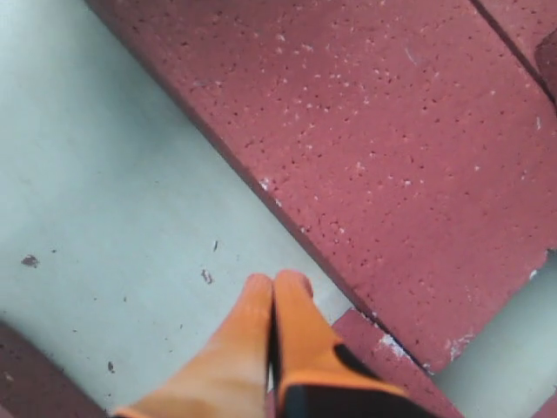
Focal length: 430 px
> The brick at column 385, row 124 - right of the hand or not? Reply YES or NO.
YES
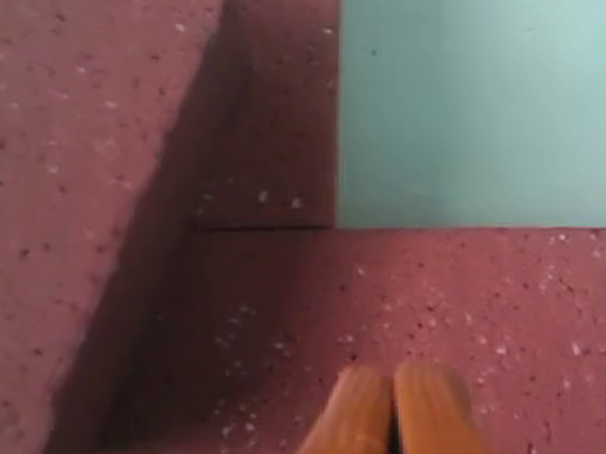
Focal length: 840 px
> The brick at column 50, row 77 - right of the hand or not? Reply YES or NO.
NO
